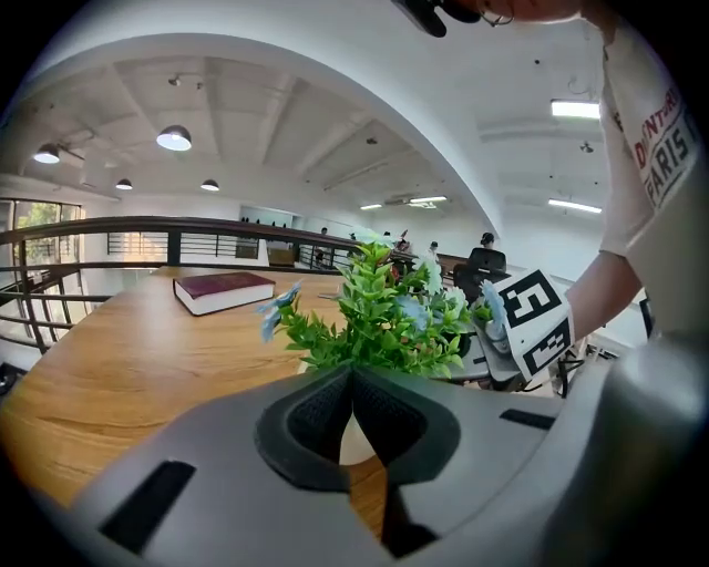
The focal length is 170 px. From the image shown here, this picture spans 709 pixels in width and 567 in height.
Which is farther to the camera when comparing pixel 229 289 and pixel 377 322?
pixel 229 289

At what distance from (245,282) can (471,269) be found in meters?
1.493

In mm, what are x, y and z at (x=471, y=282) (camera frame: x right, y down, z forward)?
(981, -12, 1191)

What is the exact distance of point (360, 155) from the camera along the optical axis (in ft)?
11.845

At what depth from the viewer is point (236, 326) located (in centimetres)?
26.7

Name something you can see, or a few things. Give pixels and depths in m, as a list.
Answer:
- foliage (382, 320): 0.121 m
- dark red book (222, 291): 0.294 m

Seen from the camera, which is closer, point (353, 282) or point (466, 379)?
point (353, 282)

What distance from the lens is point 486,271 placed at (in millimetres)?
1072

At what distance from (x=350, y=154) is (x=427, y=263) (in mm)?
4836

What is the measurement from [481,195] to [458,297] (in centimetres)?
328.4

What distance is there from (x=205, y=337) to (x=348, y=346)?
0.250 metres

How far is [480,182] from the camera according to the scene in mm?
2119

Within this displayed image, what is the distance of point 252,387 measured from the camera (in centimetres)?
15.8

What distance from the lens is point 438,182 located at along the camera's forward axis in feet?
12.645

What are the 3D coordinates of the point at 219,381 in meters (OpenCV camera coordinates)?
(-0.152, 0.113, 0.149)

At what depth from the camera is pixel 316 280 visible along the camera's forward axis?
0.762m

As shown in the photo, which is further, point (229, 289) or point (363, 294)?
point (229, 289)

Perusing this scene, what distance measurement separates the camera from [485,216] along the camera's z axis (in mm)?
2607
